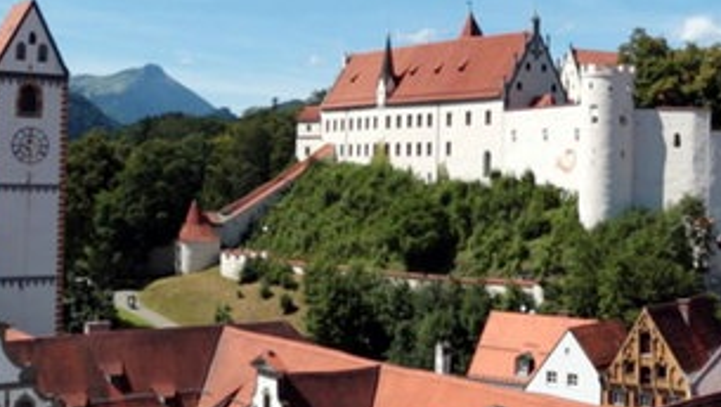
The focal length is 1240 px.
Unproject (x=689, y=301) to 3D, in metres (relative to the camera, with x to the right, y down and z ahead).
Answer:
(14.30, 4.35, 53.06)

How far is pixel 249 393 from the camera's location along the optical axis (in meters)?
41.2

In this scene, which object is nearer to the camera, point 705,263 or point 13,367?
point 13,367

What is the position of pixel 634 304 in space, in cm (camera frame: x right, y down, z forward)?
(1410, 523, 6300)

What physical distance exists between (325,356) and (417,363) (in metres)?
24.2

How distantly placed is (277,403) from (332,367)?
4.19m

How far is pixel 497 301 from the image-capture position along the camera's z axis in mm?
69782

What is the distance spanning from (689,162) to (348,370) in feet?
140

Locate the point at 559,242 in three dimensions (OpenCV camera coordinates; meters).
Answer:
(11.91, 2.39, 73.83)

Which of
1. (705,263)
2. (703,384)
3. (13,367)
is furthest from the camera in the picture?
(705,263)

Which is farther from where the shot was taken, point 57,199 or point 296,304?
point 296,304

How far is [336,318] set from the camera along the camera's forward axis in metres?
66.5

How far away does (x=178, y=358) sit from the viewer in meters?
44.4

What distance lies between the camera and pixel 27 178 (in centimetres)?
5989

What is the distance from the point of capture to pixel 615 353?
52.1m

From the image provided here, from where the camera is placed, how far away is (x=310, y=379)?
37539 millimetres

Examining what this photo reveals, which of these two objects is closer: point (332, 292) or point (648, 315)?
point (648, 315)

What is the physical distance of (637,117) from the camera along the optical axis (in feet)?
251

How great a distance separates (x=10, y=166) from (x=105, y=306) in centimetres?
2015

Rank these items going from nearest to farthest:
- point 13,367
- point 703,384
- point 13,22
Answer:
point 13,367, point 703,384, point 13,22

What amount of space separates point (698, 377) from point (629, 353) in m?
3.29

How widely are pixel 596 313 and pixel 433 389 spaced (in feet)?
93.4

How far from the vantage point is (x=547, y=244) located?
244 ft
